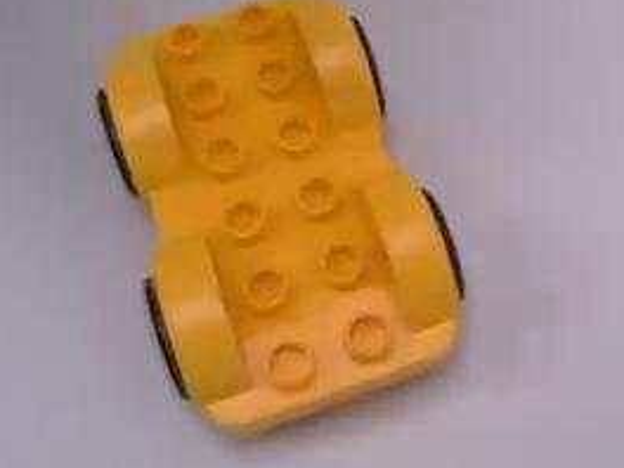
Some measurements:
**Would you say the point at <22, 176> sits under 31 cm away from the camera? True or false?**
True.

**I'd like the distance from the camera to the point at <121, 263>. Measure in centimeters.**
21.7 cm.

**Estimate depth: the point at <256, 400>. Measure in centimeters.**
18.2 cm.

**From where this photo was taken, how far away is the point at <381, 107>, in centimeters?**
21.7 cm.

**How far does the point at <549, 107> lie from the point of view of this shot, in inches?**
8.8 in.

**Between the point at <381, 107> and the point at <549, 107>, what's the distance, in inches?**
1.7 in.

